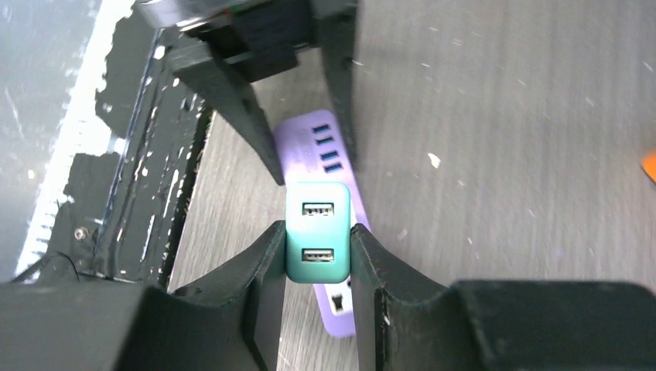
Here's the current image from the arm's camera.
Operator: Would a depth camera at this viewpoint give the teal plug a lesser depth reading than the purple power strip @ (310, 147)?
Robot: yes
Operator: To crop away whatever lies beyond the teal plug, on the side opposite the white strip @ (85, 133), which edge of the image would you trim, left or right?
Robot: right
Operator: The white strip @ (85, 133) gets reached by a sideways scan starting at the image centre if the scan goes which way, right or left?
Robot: left
